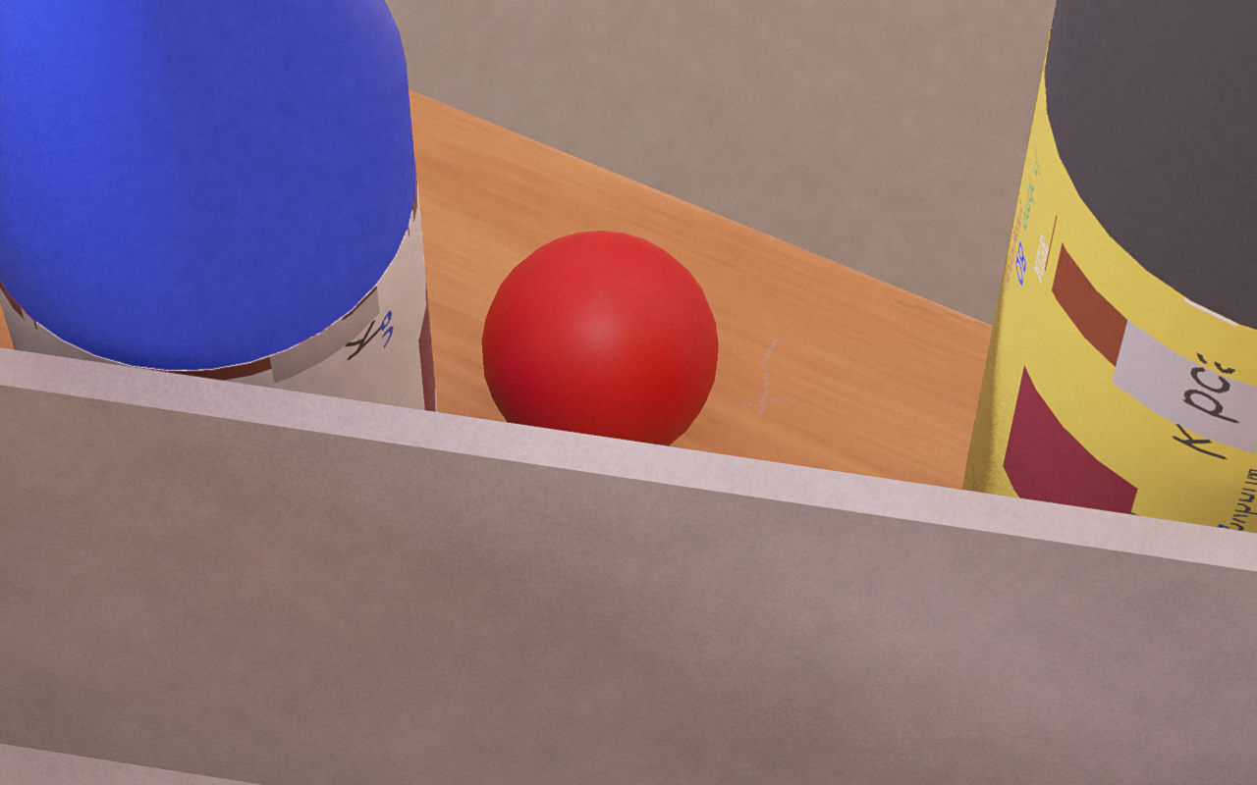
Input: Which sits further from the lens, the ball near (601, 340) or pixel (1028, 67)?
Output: pixel (1028, 67)
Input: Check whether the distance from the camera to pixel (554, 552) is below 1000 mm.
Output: yes
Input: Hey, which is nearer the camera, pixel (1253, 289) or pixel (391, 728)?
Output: pixel (1253, 289)
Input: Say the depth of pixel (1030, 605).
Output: 420 mm
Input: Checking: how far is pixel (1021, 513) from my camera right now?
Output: 406 mm
